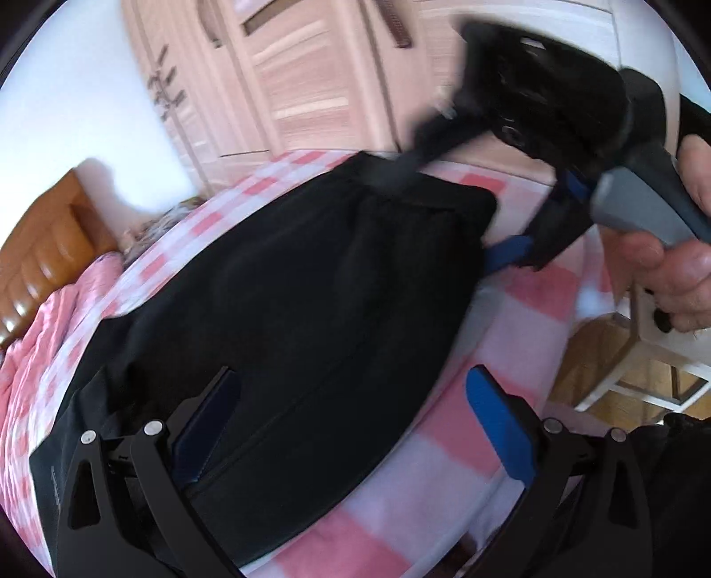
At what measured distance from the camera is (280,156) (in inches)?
20.88

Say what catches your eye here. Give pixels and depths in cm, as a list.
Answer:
- pants [289, 289]: 20.7 cm
- bed [445, 467]: 11.3 cm

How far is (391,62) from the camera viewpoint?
0.29m

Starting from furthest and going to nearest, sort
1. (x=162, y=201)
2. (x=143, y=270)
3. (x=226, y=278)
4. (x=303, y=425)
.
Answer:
(x=162, y=201)
(x=143, y=270)
(x=226, y=278)
(x=303, y=425)

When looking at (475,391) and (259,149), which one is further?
(259,149)

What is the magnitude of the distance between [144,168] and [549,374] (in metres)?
1.90

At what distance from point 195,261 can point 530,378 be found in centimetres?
30.9

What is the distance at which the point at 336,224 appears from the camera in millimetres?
241

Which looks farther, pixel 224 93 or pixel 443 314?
pixel 224 93

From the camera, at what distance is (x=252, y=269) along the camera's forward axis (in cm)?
22.5

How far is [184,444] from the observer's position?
2.30 inches

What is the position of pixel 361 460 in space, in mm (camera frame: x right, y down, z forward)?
(3, 87, 125)

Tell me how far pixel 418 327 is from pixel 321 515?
124 millimetres

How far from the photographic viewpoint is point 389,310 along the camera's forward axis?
0.582 feet

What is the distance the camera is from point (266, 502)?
113 millimetres

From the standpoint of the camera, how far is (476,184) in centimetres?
28.7

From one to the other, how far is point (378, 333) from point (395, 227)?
0.10 meters

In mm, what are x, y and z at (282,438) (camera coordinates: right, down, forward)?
(-41, 81, 136)
